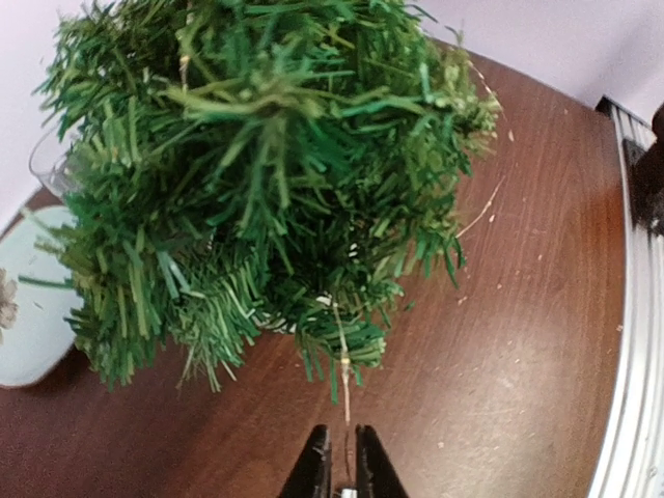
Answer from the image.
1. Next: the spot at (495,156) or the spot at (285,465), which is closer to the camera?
The spot at (285,465).
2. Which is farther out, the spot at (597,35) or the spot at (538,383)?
The spot at (597,35).
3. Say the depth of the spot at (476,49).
Roughly 547 mm.
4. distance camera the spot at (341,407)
Roughly 245 mm.
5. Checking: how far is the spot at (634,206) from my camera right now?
Roughly 355 mm.
